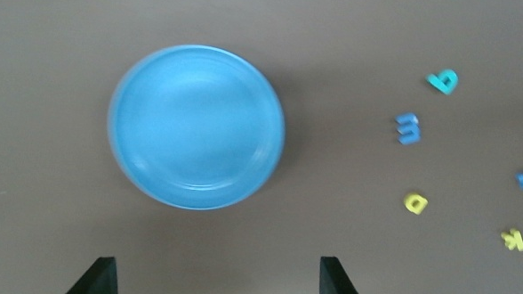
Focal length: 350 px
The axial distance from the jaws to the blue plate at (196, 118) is 255 millimetres.
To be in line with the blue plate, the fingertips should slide 44 millimetres left.
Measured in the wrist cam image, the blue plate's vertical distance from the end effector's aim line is 58 millimetres up.
